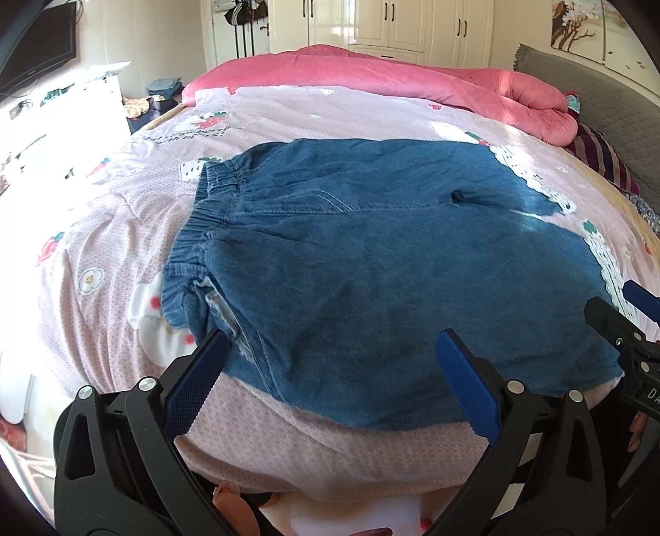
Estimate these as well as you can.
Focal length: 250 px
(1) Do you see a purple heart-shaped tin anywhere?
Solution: nope
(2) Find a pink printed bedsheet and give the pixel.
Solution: (289, 445)
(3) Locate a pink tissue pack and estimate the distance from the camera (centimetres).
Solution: not visible
